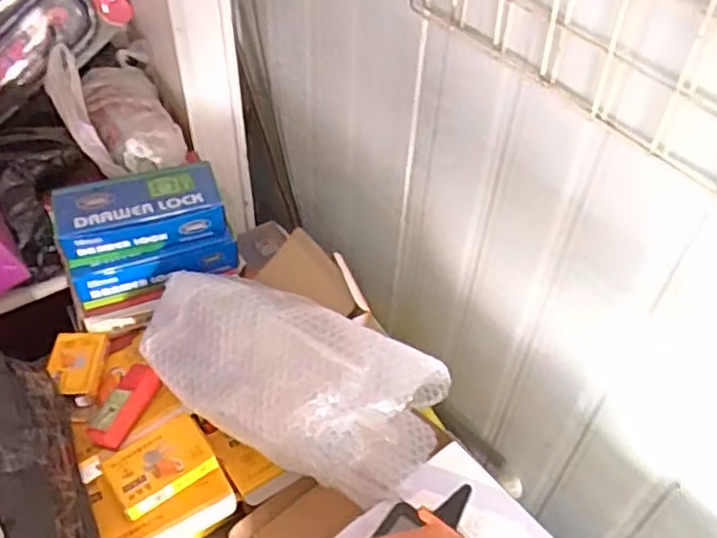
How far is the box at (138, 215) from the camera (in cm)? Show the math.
Endpoints: (53, 233), (222, 202)
Actual span ~ 19.0 cm
Span in the image = sqrt((222 - 53)**2 + (233 - 202)**2) = 172 px
Focal length ~ 660 px
Depth = focal length * actual span / span in the image = 660 * 19.0 / 172 = 72.9 cm
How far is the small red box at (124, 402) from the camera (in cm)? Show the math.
Endpoints: (150, 367), (96, 445)
Actual span ~ 9.9 cm
Span in the image = sqrt((150 - 96)**2 + (445 - 367)**2) = 95 px
Depth = focal length * actual span / span in the image = 660 * 9.9 / 95 = 68.8 cm
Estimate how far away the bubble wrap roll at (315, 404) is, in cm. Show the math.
Endpoints: (150, 320), (433, 452)
Actual span ~ 30.5 cm
Span in the image = sqrt((433 - 150)**2 + (452 - 320)**2) = 312 px
Depth = focal length * actual span / span in the image = 660 * 30.5 / 312 = 64.5 cm
